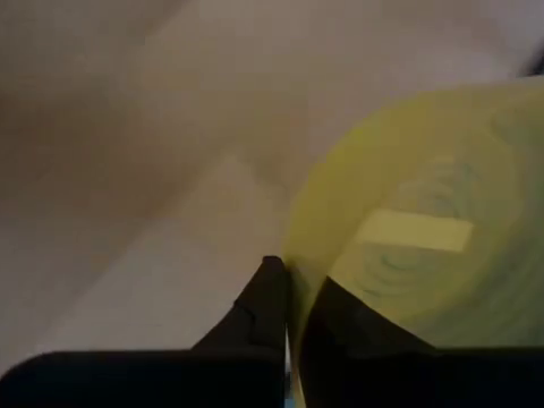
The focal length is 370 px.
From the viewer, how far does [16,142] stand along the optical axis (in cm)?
8.5

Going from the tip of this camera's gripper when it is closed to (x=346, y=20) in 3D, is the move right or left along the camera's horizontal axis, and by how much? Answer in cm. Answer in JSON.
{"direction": "right", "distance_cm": 2.1}

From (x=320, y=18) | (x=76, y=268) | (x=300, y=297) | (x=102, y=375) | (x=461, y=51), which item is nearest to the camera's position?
(x=102, y=375)

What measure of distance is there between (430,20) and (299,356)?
0.149 m

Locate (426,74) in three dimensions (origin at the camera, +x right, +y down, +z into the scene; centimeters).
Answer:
(7.1, -6.0, 17.1)

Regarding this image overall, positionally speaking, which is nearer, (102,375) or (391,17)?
(102,375)

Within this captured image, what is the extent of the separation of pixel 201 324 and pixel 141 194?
6.0 cm

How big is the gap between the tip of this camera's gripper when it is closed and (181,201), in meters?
0.040

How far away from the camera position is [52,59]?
84 mm

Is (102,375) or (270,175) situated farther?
(270,175)

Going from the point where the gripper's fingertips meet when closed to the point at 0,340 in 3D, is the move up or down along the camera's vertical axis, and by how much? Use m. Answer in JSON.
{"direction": "down", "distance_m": 0.018}

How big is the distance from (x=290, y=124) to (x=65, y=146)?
0.240 ft

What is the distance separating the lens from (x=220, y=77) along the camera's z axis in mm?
111

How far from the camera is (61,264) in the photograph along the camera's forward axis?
101mm

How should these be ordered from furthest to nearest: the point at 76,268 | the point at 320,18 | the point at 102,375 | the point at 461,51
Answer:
1. the point at 461,51
2. the point at 320,18
3. the point at 76,268
4. the point at 102,375

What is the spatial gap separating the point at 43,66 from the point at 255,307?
74 millimetres

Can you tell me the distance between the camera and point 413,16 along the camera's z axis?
153mm

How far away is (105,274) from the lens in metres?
0.110

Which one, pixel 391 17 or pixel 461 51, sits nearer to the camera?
pixel 391 17

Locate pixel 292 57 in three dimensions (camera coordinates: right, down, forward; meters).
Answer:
(0.007, -0.049, 0.124)

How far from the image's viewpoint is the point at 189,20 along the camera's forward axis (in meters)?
0.100

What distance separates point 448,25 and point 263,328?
0.551ft

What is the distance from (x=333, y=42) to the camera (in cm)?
13.3

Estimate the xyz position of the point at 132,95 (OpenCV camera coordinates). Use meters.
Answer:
(-0.038, -0.029, 0.097)

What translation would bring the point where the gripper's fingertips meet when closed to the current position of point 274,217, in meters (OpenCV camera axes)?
(-0.004, -0.015, 0.031)

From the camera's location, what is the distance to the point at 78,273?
10.5 cm

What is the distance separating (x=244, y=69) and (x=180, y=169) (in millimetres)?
37
